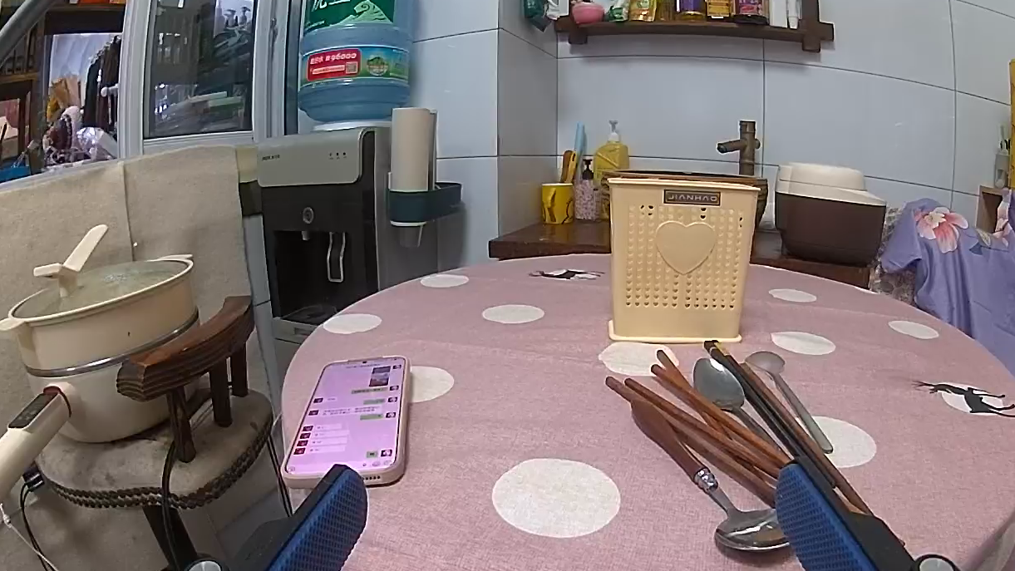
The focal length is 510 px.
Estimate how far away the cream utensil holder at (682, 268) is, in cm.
49.2
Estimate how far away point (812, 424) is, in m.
0.331
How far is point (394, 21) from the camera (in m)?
0.907
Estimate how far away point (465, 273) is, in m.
0.780
